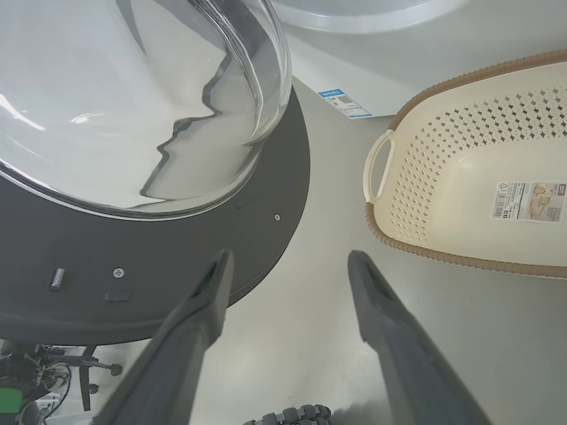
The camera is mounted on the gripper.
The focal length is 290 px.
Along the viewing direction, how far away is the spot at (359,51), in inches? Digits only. 17.2
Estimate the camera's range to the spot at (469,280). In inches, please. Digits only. 15.8
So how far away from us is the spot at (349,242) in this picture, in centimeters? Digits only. 58.4
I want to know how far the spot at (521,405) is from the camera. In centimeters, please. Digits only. 31.8
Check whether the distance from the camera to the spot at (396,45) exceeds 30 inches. no
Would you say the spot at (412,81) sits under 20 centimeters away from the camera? no
